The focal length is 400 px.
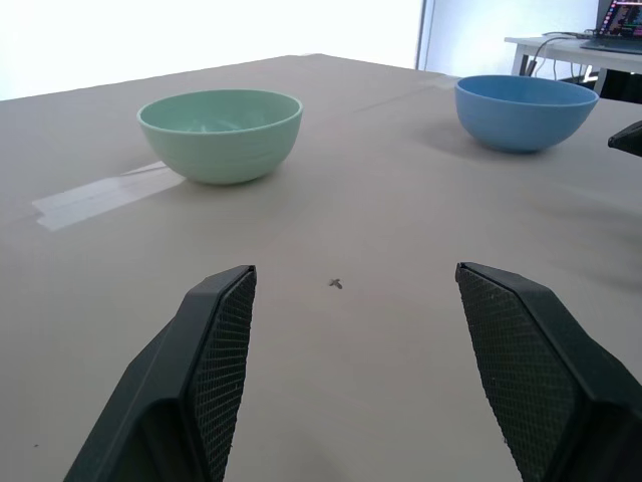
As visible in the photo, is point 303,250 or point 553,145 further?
point 553,145

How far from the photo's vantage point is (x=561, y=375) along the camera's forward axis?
61mm

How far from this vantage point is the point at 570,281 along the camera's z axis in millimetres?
236

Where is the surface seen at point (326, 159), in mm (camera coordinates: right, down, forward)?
(6, -83, 393)

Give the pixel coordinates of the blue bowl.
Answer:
[527, 111]

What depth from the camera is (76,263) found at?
0.253m

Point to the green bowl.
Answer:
(222,136)

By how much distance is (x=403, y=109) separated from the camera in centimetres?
55.4

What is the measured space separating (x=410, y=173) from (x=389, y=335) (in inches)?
8.28

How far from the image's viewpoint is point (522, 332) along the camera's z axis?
2.84 inches

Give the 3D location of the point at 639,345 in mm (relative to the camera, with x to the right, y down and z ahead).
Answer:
(158, 51, 193)

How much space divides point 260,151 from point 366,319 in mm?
175

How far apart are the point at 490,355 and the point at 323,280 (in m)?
0.154

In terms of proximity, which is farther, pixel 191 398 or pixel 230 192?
pixel 230 192

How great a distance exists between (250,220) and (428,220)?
0.438 feet

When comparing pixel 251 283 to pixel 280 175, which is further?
pixel 280 175

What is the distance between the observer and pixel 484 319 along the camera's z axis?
8.9 centimetres

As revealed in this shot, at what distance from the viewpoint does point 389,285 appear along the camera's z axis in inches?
9.07

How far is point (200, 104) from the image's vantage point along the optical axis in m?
0.400
